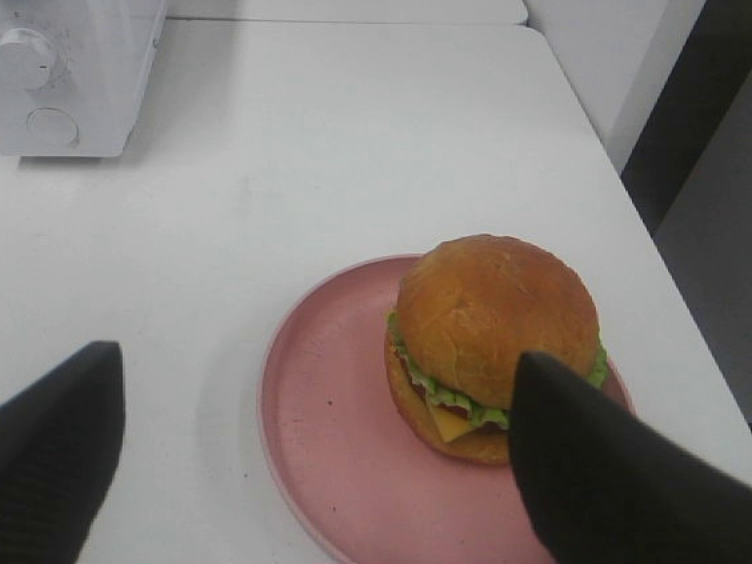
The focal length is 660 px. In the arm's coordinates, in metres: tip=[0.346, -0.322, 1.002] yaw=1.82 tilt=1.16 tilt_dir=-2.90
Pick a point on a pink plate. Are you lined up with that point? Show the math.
Pink plate: at (326, 436)
Going straight down, the gripper lands: below the image
Gap right in the image ~ 0.014 m
Gap up in the image ~ 0.114 m
Image right, in the arm's axes = (cos(yaw), sin(yaw)) = (cos(1.82), sin(1.82)) = (-0.247, 0.969)
Image up, in the arm's axes = (-sin(yaw), cos(yaw)) = (-0.969, -0.247)
Move = gap right * image right + gap up * image up = 0.014 * (-0.247, 0.969) + 0.114 * (-0.969, -0.247) = (-0.114, -0.015) m
New position = tip + move = (0.346, -0.322) + (-0.114, -0.015) = (0.232, -0.337) m
Length of the move = sqrt((-0.114)**2 + (-0.015)**2) = 0.115 m
Lined up (within 0.02 m)? 0.115 >= 0.02, so no
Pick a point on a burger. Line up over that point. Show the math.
Burger: at (495, 344)
Going straight down, the gripper lands: below the image
Gap right in the image ~ 0.089 m
Gap up in the image ~ 0.117 m
Image right, in the arm's axes = (cos(yaw), sin(yaw)) = (cos(1.82), sin(1.82)) = (-0.247, 0.969)
Image up, in the arm's axes = (-sin(yaw), cos(yaw)) = (-0.969, -0.247)
Move = gap right * image right + gap up * image up = 0.089 * (-0.247, 0.969) + 0.117 * (-0.969, -0.247) = (-0.135, 0.057) m
New position = tip + move = (0.346, -0.322) + (-0.135, 0.057) = (0.211, -0.265) m
Length of the move = sqrt((-0.135)**2 + 0.057**2) = 0.147 m
Lined up before the move (within 0.02 m)? 0.147 >= 0.02, so no
